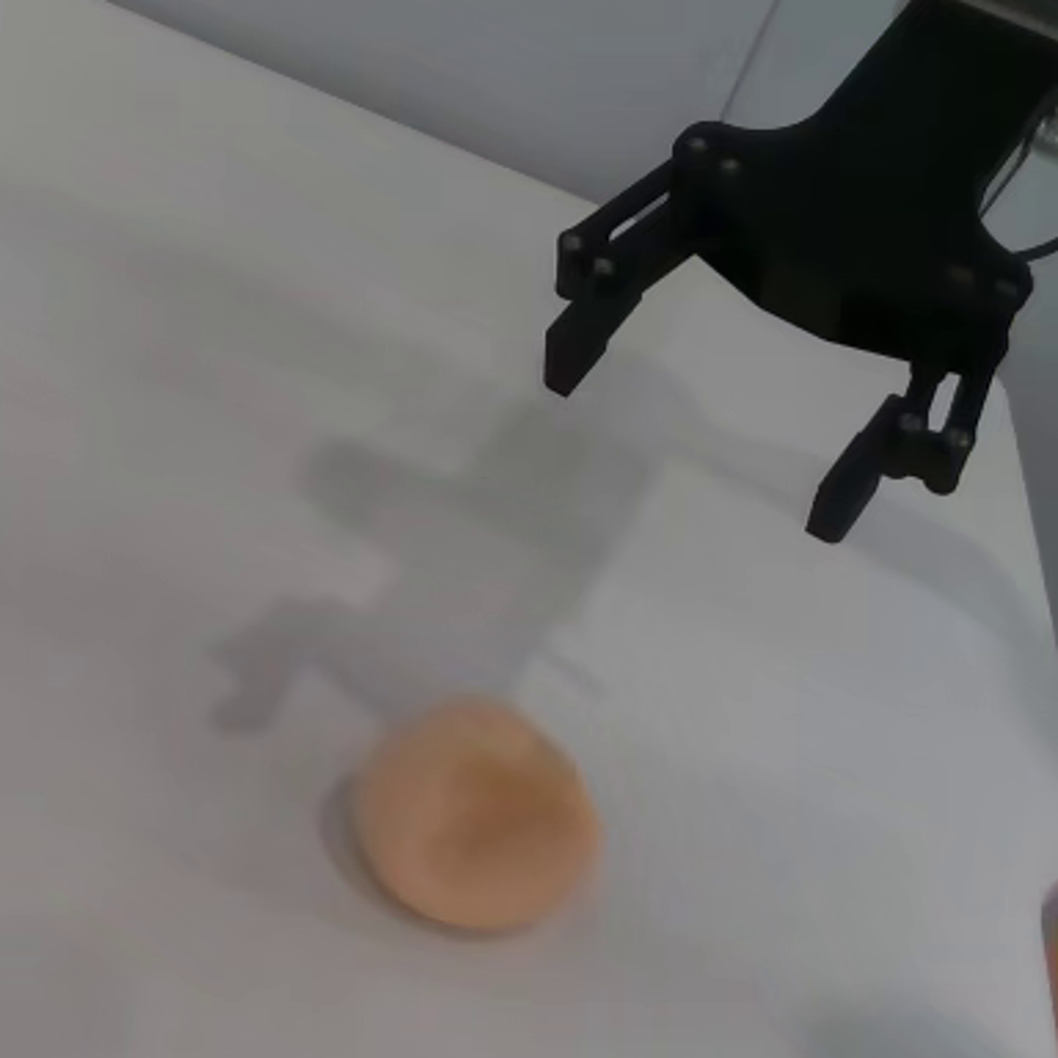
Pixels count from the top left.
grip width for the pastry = 2.7 inches
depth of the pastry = 18.0 inches
